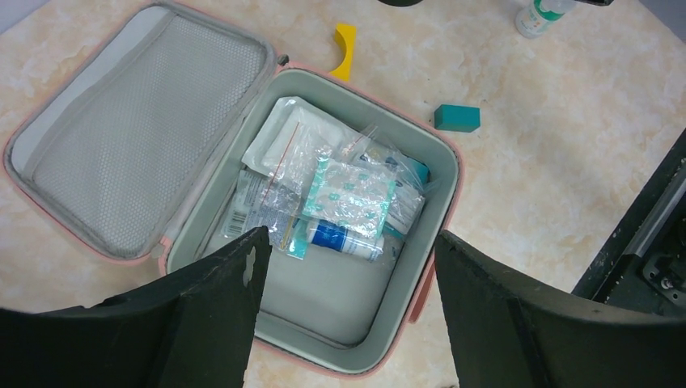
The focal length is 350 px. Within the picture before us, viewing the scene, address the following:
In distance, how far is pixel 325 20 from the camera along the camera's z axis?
0.450 metres

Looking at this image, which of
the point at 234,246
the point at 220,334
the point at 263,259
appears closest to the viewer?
the point at 220,334

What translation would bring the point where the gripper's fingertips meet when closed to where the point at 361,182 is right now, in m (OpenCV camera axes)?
(0.013, -0.032, 0.222)

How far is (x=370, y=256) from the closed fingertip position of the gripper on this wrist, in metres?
0.235

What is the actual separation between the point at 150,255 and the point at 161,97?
158 mm

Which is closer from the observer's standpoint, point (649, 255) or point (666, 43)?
point (649, 255)

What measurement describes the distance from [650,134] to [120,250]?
680mm

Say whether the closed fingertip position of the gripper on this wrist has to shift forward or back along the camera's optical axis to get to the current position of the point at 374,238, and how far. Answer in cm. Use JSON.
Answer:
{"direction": "forward", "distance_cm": 22.8}

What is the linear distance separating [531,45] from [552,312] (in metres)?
0.534

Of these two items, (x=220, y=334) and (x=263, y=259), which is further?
(x=263, y=259)

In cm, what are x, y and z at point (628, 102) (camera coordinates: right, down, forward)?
(40.6, -13.3, 50.1)

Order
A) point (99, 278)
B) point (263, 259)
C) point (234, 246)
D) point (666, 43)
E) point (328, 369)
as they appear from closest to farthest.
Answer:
1. point (234, 246)
2. point (263, 259)
3. point (328, 369)
4. point (99, 278)
5. point (666, 43)

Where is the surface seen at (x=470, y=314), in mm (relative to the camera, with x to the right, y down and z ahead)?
(36, 36, 103)

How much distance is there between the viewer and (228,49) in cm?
34.6

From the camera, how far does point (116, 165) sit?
13.14 inches

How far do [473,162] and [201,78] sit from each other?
1.094ft

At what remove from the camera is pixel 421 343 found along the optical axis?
406 mm

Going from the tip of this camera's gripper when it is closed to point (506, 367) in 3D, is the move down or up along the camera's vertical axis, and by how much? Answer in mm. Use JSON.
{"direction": "down", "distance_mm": 21}

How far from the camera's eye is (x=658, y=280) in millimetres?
452

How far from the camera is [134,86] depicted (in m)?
0.359

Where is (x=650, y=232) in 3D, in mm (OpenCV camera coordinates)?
(410, 52, 468)

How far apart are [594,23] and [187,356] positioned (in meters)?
0.661

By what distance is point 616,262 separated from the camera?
0.464 m

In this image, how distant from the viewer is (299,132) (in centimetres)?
37.9

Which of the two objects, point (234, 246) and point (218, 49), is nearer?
point (234, 246)

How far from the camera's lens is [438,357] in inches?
16.00

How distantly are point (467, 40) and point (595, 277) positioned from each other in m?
0.360
